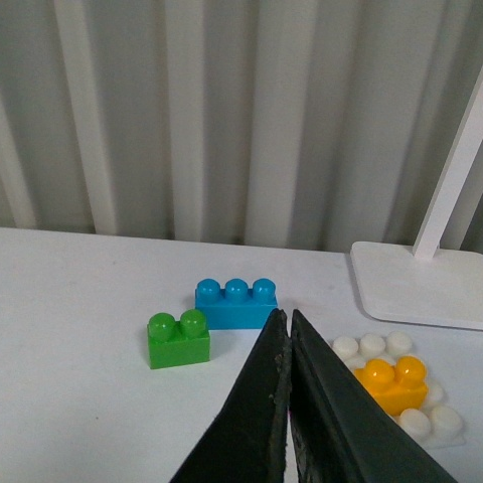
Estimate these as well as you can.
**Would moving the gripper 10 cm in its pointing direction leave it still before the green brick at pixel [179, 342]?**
Yes.

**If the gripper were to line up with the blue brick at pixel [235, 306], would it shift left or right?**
Left.

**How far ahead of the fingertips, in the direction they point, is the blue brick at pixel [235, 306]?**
0.293 m.

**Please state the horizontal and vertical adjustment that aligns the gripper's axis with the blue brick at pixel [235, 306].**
0.017 m left, 0.227 m down.

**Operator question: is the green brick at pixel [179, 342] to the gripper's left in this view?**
Yes.

